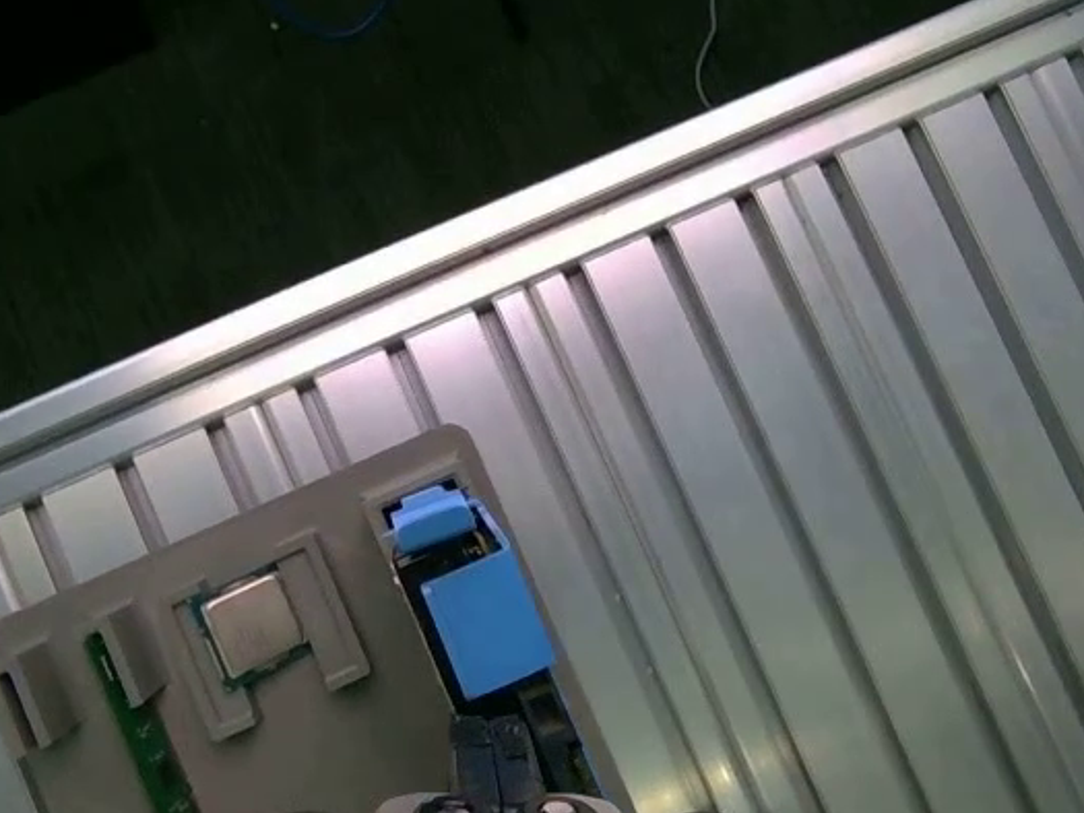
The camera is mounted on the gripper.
- Any idea how far the processor chip at (252,624) is from the memory stick at (149,756)? (in millimeters)
- The segment joining the processor chip at (252,624) and the memory stick at (149,756) has a length of 59mm.
- Before I do anything, I need to know how wide the processor chip at (252,624) is. (in millimeters)
- A grasp on the processor chip at (252,624) requires a jaw opening of about 31mm.
- Give me the depth of the memory stick at (149,756). (in millimeters)
- Measured from the camera, the memory stick at (149,756) is 296mm away.
